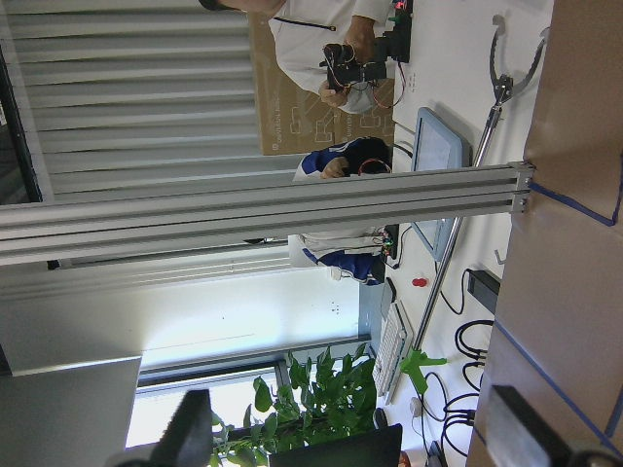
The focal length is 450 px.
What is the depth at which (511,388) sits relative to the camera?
0.140 metres

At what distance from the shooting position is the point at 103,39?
2.994 m

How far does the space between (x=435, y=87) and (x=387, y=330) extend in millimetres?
741

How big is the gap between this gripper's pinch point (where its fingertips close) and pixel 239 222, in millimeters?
396

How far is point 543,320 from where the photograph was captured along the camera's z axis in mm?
612

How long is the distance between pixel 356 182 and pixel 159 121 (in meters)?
3.018

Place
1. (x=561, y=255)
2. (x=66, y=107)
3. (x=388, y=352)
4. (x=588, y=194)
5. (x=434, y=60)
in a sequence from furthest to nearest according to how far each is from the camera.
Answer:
(x=66, y=107) → (x=388, y=352) → (x=434, y=60) → (x=561, y=255) → (x=588, y=194)

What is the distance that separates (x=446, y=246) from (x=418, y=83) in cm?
43.1

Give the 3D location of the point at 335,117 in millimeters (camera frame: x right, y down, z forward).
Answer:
(143, -768, 2984)

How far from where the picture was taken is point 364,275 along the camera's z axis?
1.840 m

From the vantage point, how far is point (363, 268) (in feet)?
5.974

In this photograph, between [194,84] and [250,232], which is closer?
[250,232]

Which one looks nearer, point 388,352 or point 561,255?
point 561,255

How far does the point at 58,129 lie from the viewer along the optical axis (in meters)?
3.143

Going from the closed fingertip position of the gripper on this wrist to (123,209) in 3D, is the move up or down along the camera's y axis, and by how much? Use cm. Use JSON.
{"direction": "up", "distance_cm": 8.4}

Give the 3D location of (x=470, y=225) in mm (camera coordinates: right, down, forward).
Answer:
(317, -17, 915)

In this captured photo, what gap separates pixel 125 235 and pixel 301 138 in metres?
2.561

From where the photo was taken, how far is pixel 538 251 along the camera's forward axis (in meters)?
0.607

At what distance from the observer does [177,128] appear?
3278mm

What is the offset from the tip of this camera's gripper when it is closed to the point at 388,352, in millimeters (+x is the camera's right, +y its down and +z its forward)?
(223, 315, 1255)

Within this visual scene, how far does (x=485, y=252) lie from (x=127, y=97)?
9.690ft

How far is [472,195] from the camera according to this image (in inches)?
23.10

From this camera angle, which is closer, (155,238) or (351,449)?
(155,238)

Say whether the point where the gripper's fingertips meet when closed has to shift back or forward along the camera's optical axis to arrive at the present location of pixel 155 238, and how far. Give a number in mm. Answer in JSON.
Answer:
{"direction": "forward", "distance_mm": 359}

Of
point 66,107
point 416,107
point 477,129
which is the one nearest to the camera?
point 477,129

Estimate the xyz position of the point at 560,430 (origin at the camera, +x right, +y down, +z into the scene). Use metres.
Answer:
(0.330, 0.264, 0.603)

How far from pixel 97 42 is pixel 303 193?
3.085m
